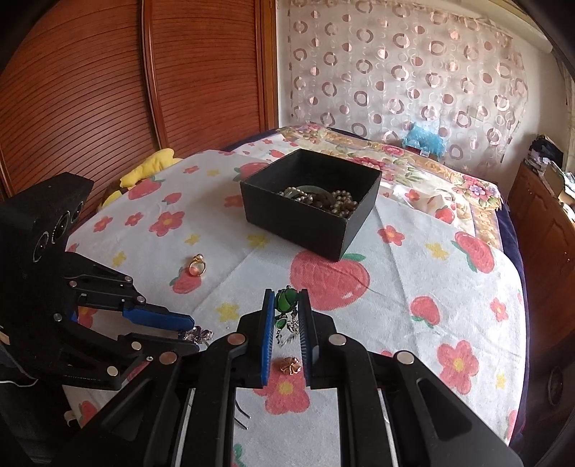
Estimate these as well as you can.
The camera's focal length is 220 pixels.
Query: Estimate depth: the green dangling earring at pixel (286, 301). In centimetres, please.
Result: 12.2 centimeters
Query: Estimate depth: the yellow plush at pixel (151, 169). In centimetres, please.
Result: 56.6 centimeters
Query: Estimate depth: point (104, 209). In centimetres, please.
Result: 32.4 centimeters
